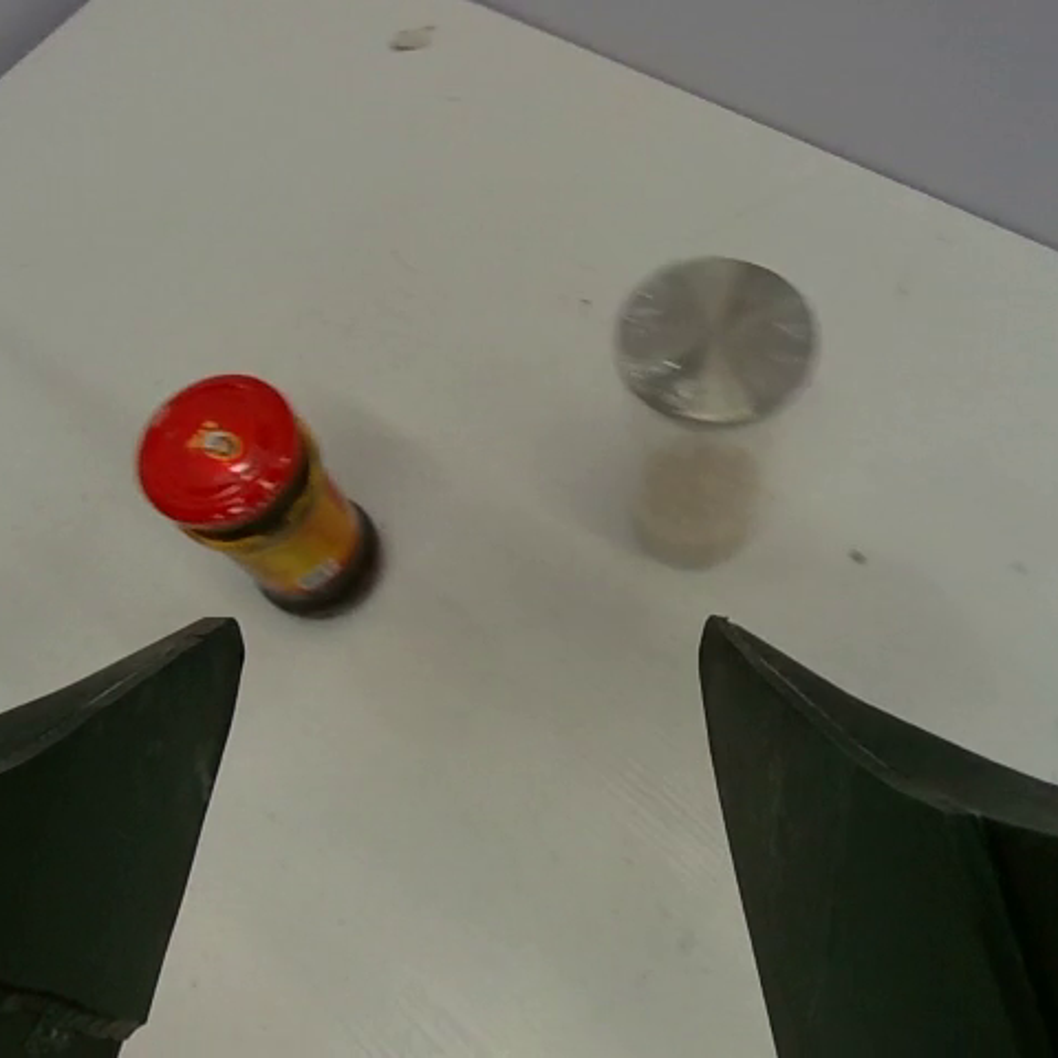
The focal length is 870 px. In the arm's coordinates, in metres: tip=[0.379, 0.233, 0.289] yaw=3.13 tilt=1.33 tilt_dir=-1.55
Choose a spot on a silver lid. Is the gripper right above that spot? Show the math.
Silver lid: pixel (710, 389)
Where the gripper would land: (574, 828)
Gap right in the picture ≈ 0.061 m
Gap up in the picture ≈ 0.122 m
Picture right, in the arm's axes = (cos(yaw), sin(yaw)) = (cos(3.13), sin(3.13)) = (-1.000, 0.012)
Picture up, in the arm's axes = (-sin(yaw), cos(yaw)) = (-0.012, -1.000)
Move = gap right · picture right + gap up · picture up = 0.061 · (-1.000, 0.012) + 0.122 · (-0.012, -1.000) = (-0.062, -0.121) m
New position = tip + move = (0.379, 0.233) + (-0.062, -0.121) = (0.317, 0.112) m
Distance to move = √((-0.062)² + (-0.121)²) = 0.136 m
Lined up (within 0.02 m)? 0.136 ≥ 0.02, so no
